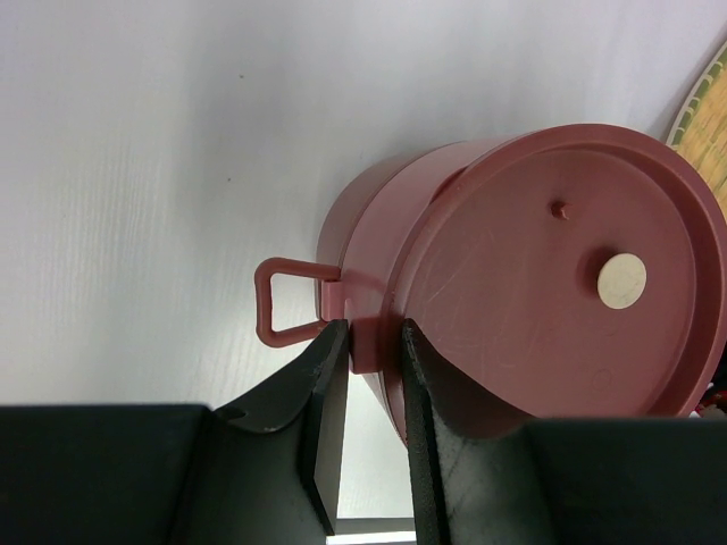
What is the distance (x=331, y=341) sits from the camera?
12.2cm

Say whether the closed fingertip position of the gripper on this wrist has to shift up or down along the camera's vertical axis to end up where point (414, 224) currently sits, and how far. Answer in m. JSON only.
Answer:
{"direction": "up", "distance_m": 0.034}

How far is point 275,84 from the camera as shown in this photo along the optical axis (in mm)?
268

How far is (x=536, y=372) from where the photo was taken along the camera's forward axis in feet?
0.54

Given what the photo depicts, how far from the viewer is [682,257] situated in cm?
17.2

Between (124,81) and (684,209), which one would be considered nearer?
(684,209)

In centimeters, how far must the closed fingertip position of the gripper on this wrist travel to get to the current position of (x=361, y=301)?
1.2

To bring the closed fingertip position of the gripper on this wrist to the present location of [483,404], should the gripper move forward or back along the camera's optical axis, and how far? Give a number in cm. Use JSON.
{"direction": "back", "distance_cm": 7.1}

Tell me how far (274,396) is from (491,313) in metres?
0.09

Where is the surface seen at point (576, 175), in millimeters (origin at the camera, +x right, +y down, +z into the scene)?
(71, -33, 151)

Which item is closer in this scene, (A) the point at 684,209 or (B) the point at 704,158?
(A) the point at 684,209

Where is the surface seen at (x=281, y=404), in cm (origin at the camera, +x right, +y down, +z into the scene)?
(-1.6, 2.4, 8.0)

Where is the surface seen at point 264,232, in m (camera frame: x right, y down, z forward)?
(-0.067, -0.026, 0.284)

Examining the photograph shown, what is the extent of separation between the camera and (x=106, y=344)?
0.891ft

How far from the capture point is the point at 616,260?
0.517 ft

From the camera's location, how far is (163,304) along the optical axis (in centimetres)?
27.6

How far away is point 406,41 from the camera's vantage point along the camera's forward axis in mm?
283

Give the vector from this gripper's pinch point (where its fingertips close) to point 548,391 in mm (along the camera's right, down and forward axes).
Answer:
(67, 25, 18)

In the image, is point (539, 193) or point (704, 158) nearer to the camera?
point (539, 193)

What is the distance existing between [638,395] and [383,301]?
4.80 inches

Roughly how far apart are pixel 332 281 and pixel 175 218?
13.7cm

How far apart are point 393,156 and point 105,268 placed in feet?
0.63

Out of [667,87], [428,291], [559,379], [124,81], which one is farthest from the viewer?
[667,87]

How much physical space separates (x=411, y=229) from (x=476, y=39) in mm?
222

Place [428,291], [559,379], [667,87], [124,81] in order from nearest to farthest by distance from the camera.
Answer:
[428,291], [559,379], [124,81], [667,87]

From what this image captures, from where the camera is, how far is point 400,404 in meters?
0.14

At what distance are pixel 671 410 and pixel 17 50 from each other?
35.7 centimetres
